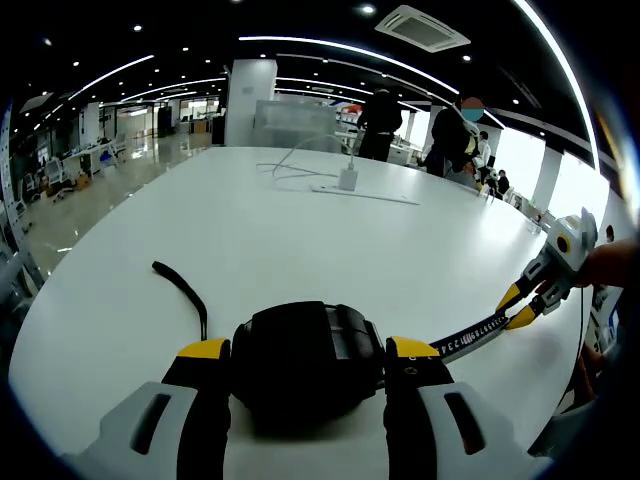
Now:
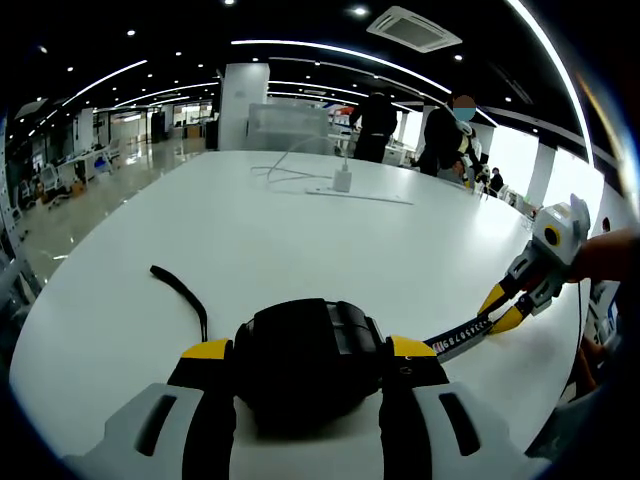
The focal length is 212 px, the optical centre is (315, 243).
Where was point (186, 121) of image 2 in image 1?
[193, 116]
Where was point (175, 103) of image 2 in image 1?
[182, 98]
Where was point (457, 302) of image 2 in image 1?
[460, 306]
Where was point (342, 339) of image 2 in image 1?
[340, 343]
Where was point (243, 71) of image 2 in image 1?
[251, 67]
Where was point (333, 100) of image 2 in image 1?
[341, 98]
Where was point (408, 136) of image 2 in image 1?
[415, 135]
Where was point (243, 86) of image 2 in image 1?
[250, 82]
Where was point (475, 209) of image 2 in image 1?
[481, 211]
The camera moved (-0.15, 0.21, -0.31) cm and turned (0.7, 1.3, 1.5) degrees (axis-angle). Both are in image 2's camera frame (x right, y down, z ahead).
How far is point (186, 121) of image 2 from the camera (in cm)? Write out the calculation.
In image 1: (193, 116)
Lens distortion: too large to triangulate
Depth ≈ 429.4 cm
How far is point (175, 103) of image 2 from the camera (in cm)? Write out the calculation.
In image 1: (182, 98)
Lens distortion: too large to triangulate
Depth ≈ 393.4 cm
